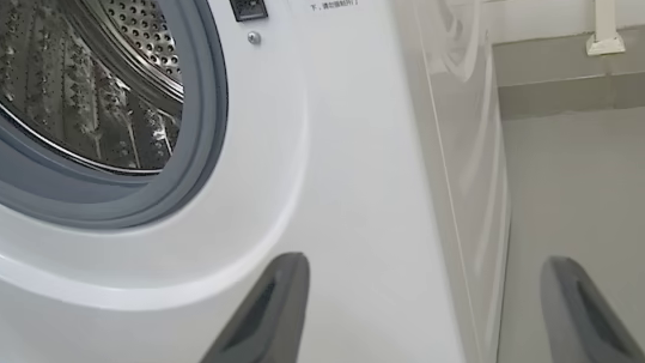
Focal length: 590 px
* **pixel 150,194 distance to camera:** 50 centimetres
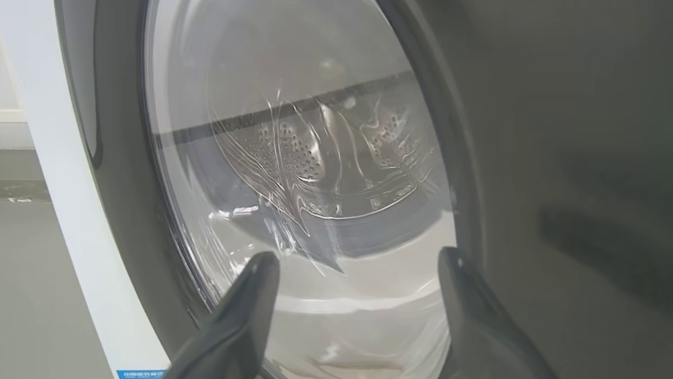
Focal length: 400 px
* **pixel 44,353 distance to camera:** 70 centimetres
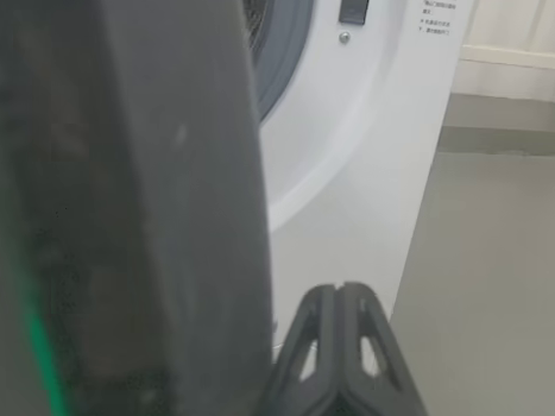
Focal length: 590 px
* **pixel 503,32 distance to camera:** 143 centimetres
